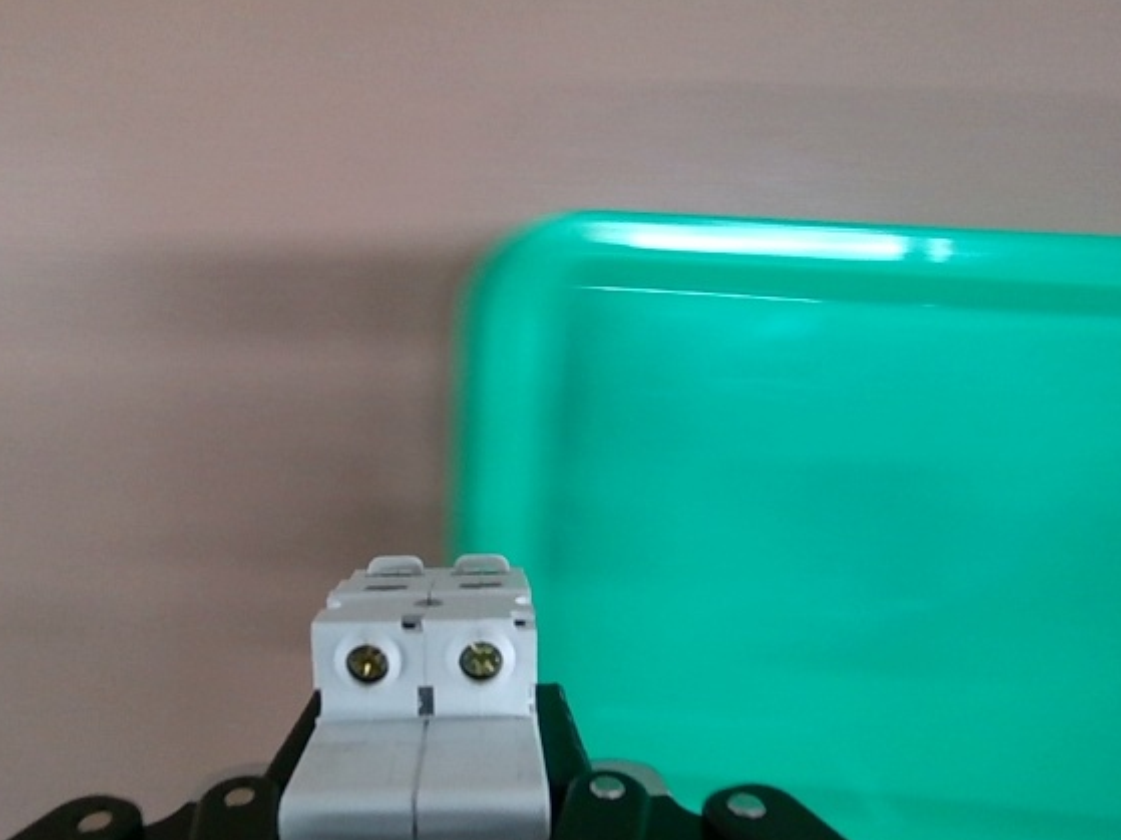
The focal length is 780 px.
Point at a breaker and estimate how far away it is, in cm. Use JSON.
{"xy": [416, 812], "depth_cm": 10.8}
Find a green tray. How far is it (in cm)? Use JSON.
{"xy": [799, 468], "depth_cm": 27.6}
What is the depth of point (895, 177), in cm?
25.1
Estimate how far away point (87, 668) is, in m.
0.319
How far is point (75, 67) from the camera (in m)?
0.264
